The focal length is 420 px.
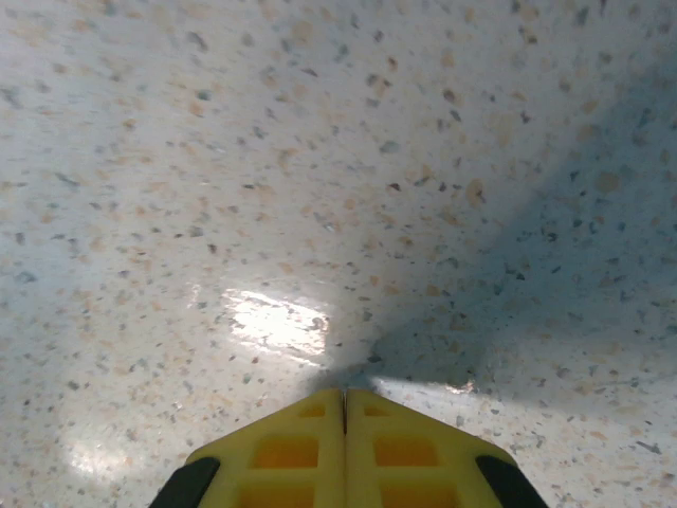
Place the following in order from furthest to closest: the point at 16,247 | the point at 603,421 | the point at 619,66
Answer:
the point at 16,247
the point at 603,421
the point at 619,66

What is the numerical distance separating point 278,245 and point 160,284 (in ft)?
0.120

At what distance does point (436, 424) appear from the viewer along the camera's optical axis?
0.073 meters

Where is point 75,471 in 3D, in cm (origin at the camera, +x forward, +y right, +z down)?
(14.3, -9.2, 7.4)

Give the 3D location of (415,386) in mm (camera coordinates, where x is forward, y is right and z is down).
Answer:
(102, 19, 32)

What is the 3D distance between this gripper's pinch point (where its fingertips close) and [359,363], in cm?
1.4

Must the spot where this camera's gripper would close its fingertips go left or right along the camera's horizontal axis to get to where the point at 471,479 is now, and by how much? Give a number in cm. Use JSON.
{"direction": "right", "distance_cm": 1.7}

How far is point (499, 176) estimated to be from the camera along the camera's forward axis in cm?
8.2

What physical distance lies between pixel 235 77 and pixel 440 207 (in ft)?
0.169

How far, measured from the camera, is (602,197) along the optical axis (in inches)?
3.13

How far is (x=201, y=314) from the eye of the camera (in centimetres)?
11.0

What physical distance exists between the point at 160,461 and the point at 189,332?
52 mm

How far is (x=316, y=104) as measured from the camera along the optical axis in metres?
0.086

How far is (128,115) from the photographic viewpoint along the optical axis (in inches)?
3.78

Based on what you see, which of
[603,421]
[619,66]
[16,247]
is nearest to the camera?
[619,66]

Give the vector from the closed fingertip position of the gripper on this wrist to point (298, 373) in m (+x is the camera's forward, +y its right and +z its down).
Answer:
(0.016, -0.012, -0.005)

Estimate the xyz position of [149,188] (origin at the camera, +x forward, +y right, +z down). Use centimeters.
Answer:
(10.1, -4.7, -1.7)

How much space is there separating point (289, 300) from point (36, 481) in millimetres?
130

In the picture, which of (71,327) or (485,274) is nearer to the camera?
(485,274)

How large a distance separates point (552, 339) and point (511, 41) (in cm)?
6.1

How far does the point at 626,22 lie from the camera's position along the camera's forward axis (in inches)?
2.76

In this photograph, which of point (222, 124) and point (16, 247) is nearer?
point (222, 124)

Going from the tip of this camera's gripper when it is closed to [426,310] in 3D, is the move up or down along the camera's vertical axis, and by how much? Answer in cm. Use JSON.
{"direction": "up", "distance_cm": 2.3}

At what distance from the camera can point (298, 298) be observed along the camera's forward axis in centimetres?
10.2

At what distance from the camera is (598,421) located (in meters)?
0.094

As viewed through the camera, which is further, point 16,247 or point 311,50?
point 16,247

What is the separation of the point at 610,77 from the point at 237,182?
0.252 ft
